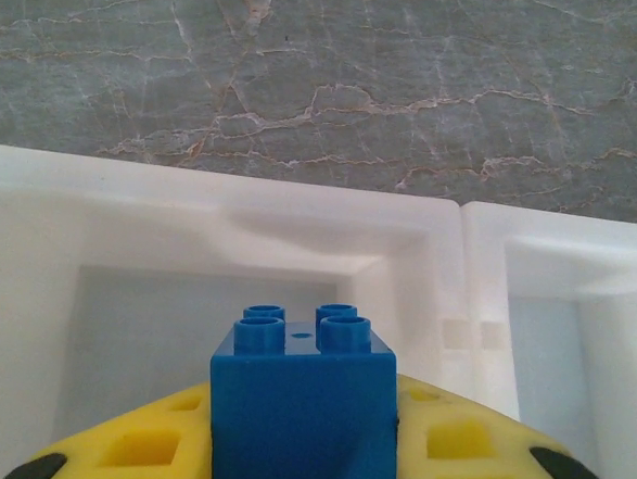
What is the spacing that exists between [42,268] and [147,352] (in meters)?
0.055

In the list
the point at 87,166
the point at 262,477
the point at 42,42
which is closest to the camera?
the point at 262,477

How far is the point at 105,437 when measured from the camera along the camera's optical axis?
0.215 ft

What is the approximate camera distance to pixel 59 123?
168 mm

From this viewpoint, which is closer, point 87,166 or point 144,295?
point 87,166

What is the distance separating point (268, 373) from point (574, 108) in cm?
25.6

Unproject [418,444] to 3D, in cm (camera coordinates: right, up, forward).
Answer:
(1.5, -3.1, 6.4)

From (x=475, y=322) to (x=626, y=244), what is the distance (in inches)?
2.29

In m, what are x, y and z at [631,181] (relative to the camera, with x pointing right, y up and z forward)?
(0.176, 0.032, 0.245)

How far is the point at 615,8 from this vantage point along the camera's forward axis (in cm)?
28.4

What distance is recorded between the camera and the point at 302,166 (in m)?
0.192

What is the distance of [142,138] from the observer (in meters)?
0.176

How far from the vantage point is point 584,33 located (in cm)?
26.9

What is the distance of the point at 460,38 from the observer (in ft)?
0.786

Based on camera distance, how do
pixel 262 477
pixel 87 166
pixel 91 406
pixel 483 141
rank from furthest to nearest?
1. pixel 483 141
2. pixel 91 406
3. pixel 87 166
4. pixel 262 477

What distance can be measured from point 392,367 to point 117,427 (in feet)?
0.152

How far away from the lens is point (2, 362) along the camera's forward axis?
3.79 inches

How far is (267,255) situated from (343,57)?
0.132 metres

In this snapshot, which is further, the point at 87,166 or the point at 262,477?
the point at 87,166

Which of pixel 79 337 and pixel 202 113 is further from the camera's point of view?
pixel 202 113

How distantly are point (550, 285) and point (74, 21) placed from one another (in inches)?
8.98

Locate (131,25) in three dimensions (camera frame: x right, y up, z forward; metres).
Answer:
(-0.084, 0.096, 0.188)

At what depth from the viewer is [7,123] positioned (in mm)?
162
